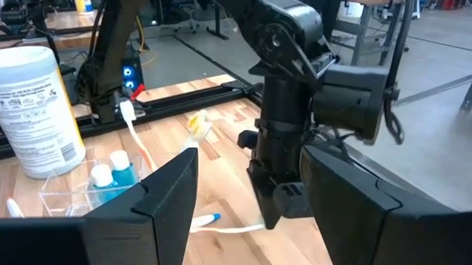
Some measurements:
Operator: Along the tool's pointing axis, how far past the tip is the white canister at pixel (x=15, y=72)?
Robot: 28.7cm.
